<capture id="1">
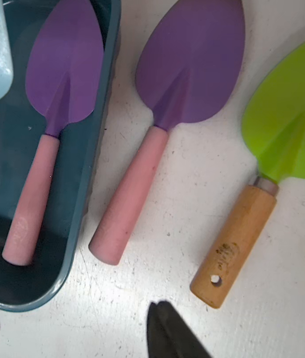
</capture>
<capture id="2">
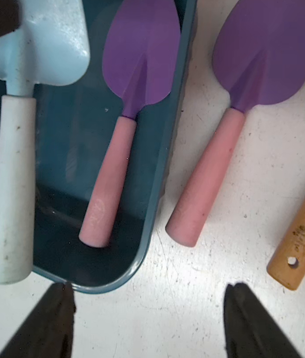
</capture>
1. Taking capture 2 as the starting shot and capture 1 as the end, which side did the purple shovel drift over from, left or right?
Right.
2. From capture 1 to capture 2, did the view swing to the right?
No.
